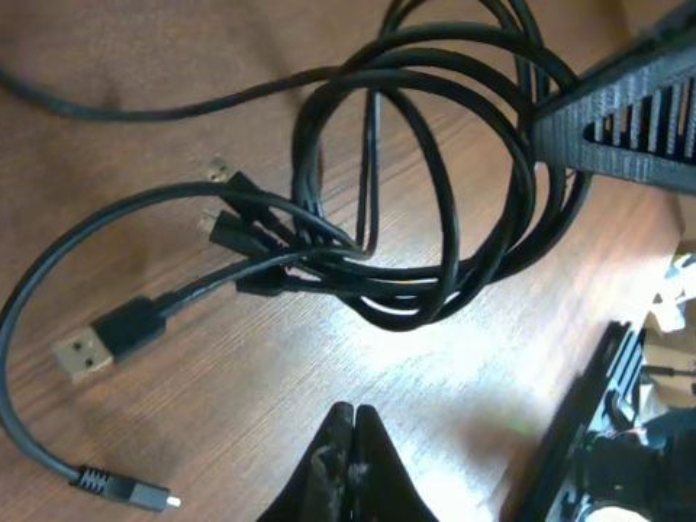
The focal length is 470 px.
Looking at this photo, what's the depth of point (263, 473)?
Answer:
27.5 centimeters
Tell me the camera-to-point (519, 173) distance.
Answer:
15.0 centimeters
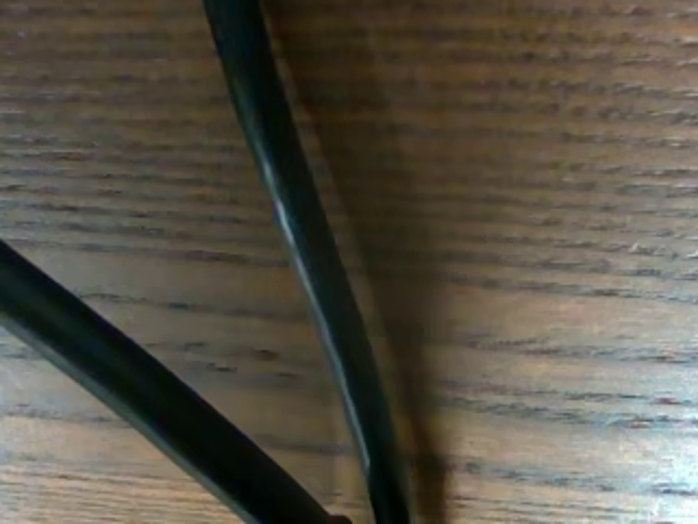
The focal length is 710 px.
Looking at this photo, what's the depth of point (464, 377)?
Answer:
9.2 centimeters
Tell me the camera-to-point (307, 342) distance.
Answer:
9.6 centimeters
